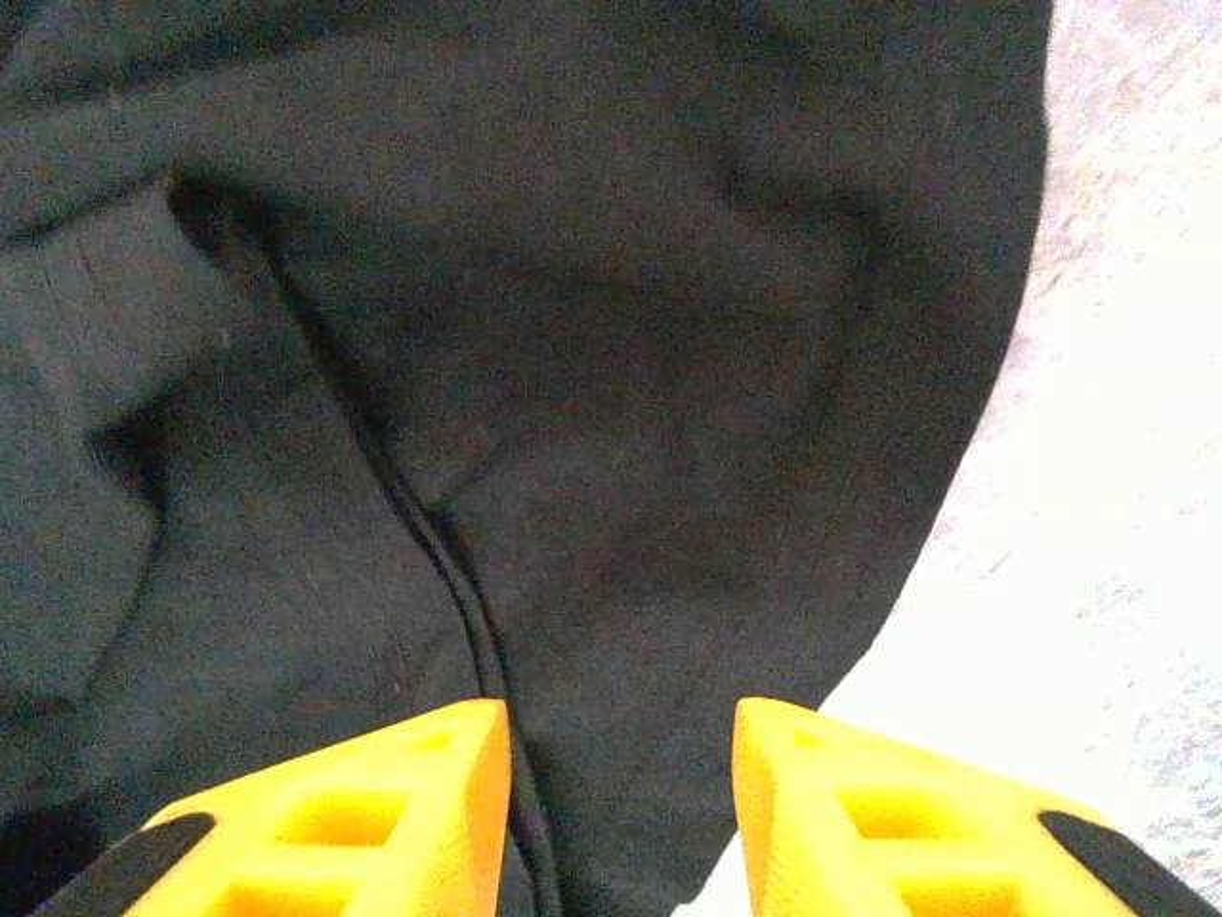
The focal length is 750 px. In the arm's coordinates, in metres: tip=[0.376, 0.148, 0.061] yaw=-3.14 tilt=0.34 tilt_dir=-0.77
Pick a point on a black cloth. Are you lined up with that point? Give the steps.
Black cloth: at (575, 411)
Spot straight below the gripper: (679, 597)
Error right in the picture ≈ -0.018 m
Error up in the picture ≈ 0.033 m
Picture right, in the arm's axes = (cos(yaw), sin(yaw)) = (cos(-3.14), sin(-3.14)) = (-1.000, -0.002)
Picture up, in the arm's axes = (-sin(yaw), cos(yaw)) = (0.002, -1.000)
Move = error right × picture right + error up × picture up = -0.018 × (-1.000, -0.002) + 0.033 × (0.002, -1.000) = (0.018, -0.033) m
Target = tip + move = (0.376, 0.148) + (0.018, -0.033) = (0.394, 0.115) m
Length of the move = √(0.018² + (-0.033)²) = 0.038 m
Lined up (within 0.02 m)? 0.038 ≥ 0.02, so no
